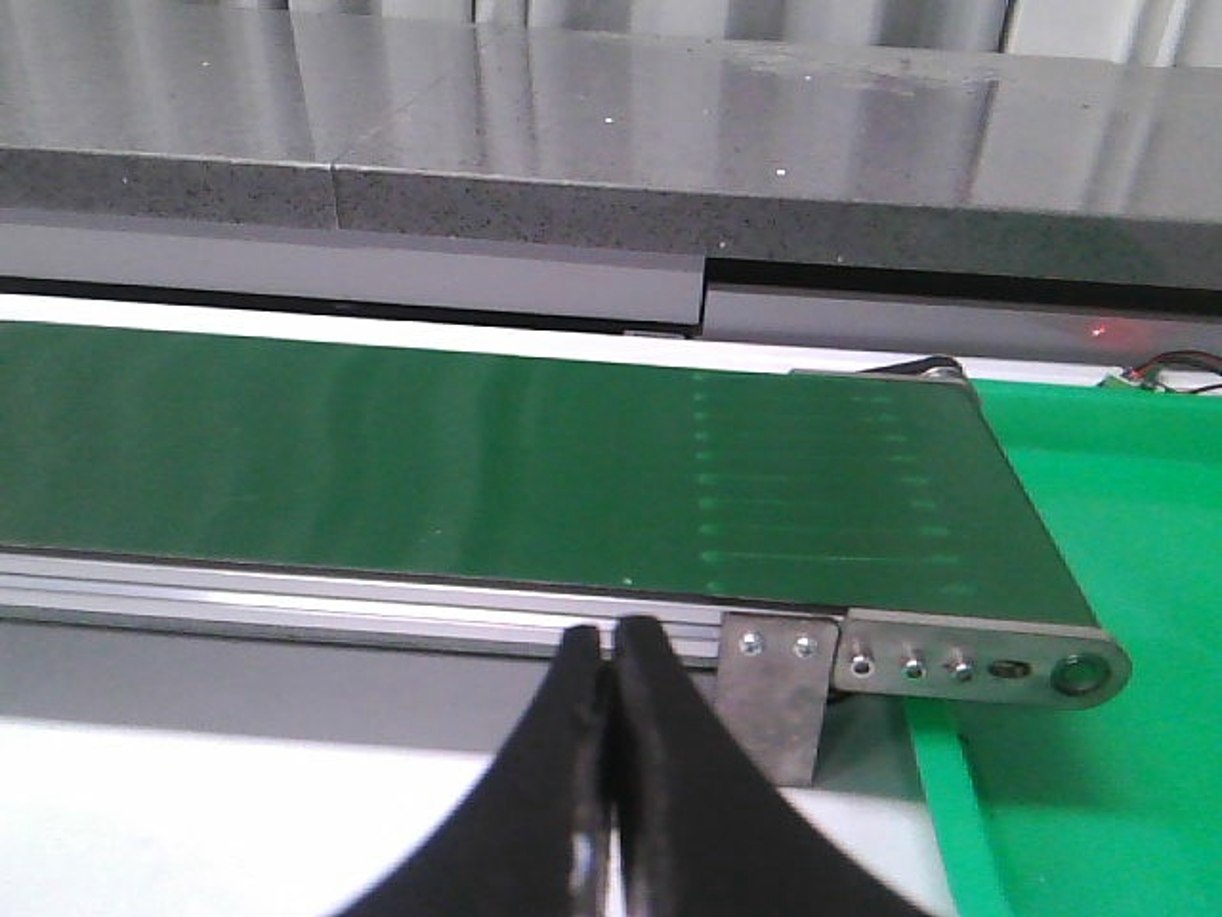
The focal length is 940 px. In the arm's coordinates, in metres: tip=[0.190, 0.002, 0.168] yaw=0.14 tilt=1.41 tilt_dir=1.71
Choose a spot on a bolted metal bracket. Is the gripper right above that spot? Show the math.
Bolted metal bracket: at (774, 660)
Where the gripper would land: below the image
Gap right in the image: about 0.046 m
Gap up in the image: about 0.122 m
Image right, in the arm's axes = (cos(yaw), sin(yaw)) = (cos(0.14), sin(0.14)) = (0.990, 0.140)
Image up, in the arm's axes = (-sin(yaw), cos(yaw)) = (-0.140, 0.990)
Move = gap right * image right + gap up * image up = 0.046 * (0.990, 0.140) + 0.122 * (-0.140, 0.990) = (0.028, 0.127) m
Goal = tip + move = (0.190, 0.002) + (0.028, 0.127) = (0.218, 0.129) m
Distance to move = sqrt(0.028^2 + 0.127^2) = 0.130 m
Lined up (within 0.02 m)? 0.130 >= 0.02, so no
